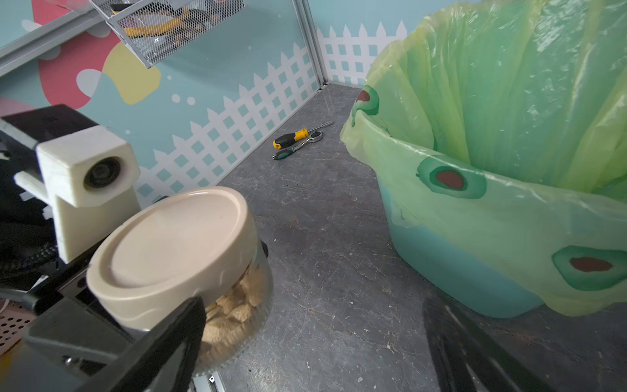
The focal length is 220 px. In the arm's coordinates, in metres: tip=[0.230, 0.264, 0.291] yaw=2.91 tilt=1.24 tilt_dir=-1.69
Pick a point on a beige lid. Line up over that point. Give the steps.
Beige lid: pixel (181, 251)
Going straight down, the gripper lands at: (377, 382)
Offset right in the image ≈ -0.062 m
Offset up in the image ≈ 0.027 m
Image right, in the arm's axes = (cos(yaw), sin(yaw)) = (cos(2.91), sin(2.91)) = (-0.973, 0.230)
Image up, in the arm's axes = (-sin(yaw), cos(yaw)) = (-0.230, -0.973)
Move = offset right · image right + offset up · image up = -0.062 · (-0.973, 0.230) + 0.027 · (-0.230, -0.973) = (0.054, -0.041) m
New position = tip + move = (0.230, 0.264) + (0.054, -0.041) = (0.284, 0.223) m
Distance to move = √(0.054² + (-0.041)²) = 0.068 m
Lined up before moving (within 0.02 m)? 0.068 ≥ 0.02, so no
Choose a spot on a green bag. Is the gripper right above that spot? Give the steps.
Green bag: pixel (486, 124)
Going straight down, the gripper lands at: (377, 382)
Offset right in the image ≈ 0.196 m
Offset up in the image ≈ 0.218 m
Image right, in the arm's axes = (cos(yaw), sin(yaw)) = (cos(2.91), sin(2.91)) = (-0.973, 0.230)
Image up, in the arm's axes = (-sin(yaw), cos(yaw)) = (-0.230, -0.973)
Move = offset right · image right + offset up · image up = 0.196 · (-0.973, 0.230) + 0.218 · (-0.230, -0.973) = (-0.241, -0.167) m
New position = tip + move = (0.230, 0.264) + (-0.241, -0.167) = (-0.011, 0.097) m
Distance to move = √((-0.241)² + (-0.167)²) = 0.293 m
Lined up (within 0.02 m)? 0.293 ≥ 0.02, so no
